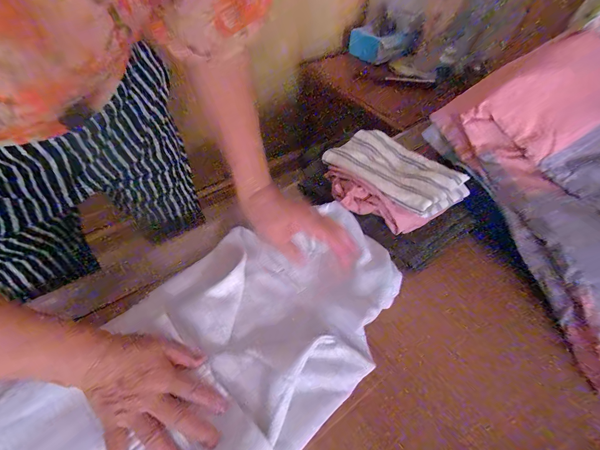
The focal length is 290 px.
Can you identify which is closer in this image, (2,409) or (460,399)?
(2,409)

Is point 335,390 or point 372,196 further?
point 372,196

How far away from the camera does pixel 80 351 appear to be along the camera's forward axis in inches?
13.58

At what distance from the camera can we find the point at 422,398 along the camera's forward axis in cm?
51.5

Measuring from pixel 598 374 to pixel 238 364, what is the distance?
1.586 feet

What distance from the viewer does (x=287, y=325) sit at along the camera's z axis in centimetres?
42.4

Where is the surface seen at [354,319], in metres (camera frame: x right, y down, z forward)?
(0.081, 0.139, 0.423)

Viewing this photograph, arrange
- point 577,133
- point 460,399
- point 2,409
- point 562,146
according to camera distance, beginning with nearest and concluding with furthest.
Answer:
point 2,409
point 577,133
point 562,146
point 460,399

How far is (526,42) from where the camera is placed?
0.296 m

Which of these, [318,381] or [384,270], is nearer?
[318,381]

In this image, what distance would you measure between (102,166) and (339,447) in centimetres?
63.8

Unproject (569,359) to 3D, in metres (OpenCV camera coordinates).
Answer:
(0.379, 0.190, 0.403)

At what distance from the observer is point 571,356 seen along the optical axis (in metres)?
0.403

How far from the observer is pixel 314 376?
37.4 cm

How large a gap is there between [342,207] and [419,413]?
391mm

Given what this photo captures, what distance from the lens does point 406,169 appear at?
0.548 meters

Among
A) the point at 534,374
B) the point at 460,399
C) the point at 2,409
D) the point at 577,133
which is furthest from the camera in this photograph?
the point at 460,399

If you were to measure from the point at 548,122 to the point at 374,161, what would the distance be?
267 mm

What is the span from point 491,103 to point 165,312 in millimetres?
595

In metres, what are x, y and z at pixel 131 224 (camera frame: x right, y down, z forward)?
(-0.275, -0.001, 0.466)

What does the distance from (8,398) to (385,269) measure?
48.6 cm

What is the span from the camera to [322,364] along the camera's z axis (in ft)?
1.246

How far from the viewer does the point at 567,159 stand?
0.395m
